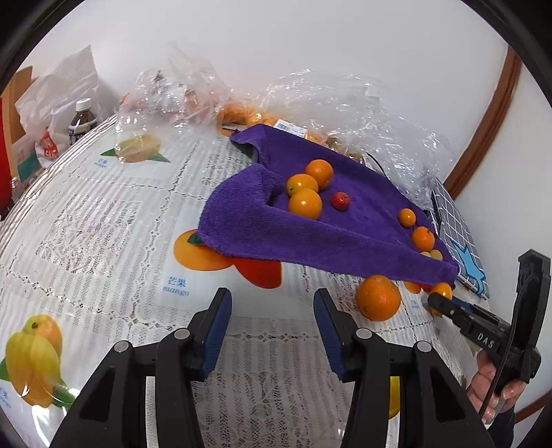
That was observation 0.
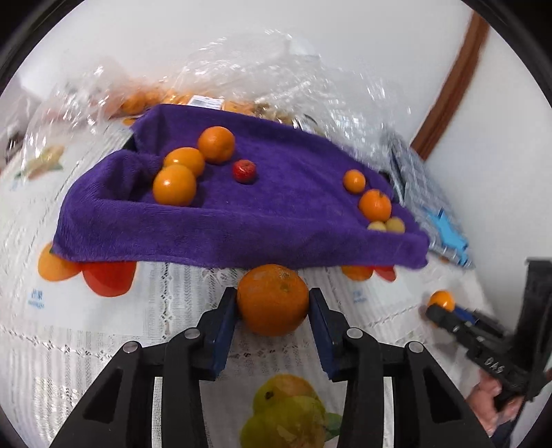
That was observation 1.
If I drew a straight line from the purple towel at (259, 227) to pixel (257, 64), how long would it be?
0.360 m

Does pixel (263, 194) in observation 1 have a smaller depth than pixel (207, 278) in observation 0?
nope

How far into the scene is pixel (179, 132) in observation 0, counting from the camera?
0.230 m

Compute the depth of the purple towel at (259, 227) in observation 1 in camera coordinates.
0.131 m

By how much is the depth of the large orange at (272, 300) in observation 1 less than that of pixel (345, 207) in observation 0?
0.146 m

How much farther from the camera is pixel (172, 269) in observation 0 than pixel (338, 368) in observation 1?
0.063 m

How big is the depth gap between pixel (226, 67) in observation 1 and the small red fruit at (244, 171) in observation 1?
0.090 m

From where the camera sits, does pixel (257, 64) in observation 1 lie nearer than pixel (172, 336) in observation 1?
nope

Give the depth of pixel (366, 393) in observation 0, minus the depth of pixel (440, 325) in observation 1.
-0.098 m

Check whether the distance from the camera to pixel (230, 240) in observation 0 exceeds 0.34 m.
nope

